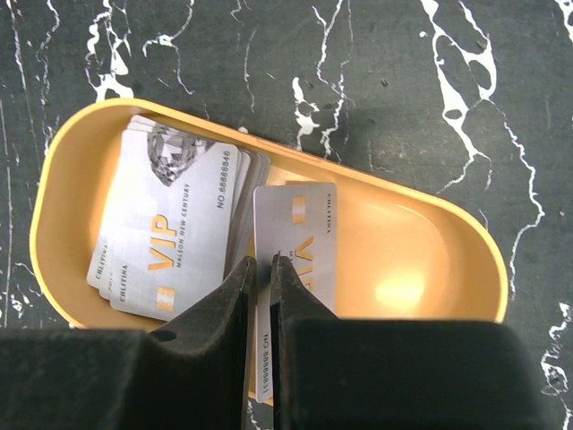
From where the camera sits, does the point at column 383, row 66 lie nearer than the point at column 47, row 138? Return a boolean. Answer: true
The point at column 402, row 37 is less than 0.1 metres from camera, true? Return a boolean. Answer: false
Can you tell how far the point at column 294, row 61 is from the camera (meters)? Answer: 0.180
